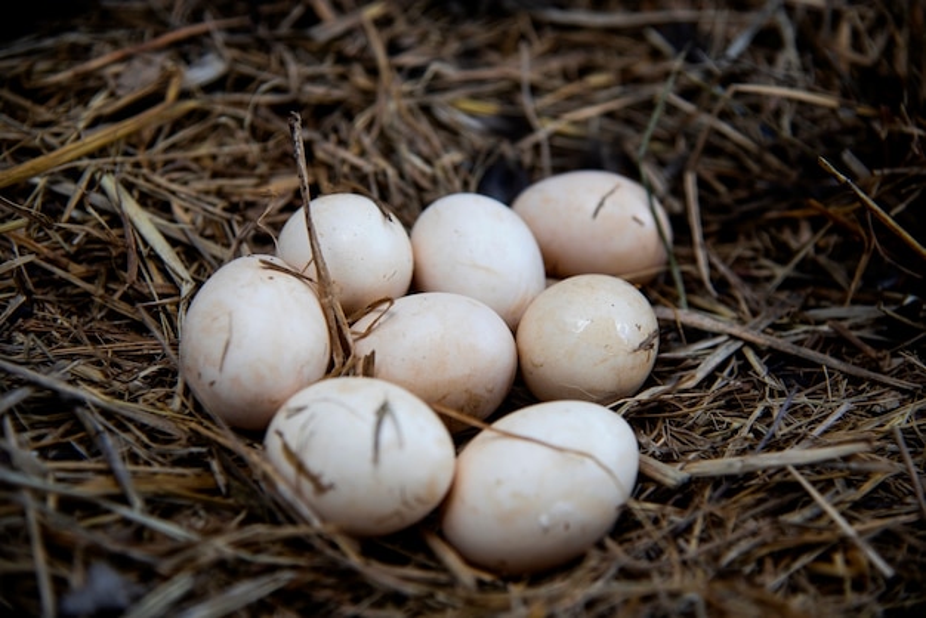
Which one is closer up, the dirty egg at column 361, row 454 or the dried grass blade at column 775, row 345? The dirty egg
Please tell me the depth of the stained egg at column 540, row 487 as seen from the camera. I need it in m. 0.315 metres
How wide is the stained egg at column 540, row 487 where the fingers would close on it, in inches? 1.6 inches
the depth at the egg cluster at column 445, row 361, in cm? 34.8 centimetres
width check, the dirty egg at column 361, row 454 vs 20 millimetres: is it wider Yes
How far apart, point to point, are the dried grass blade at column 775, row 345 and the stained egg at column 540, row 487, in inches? 4.7 inches
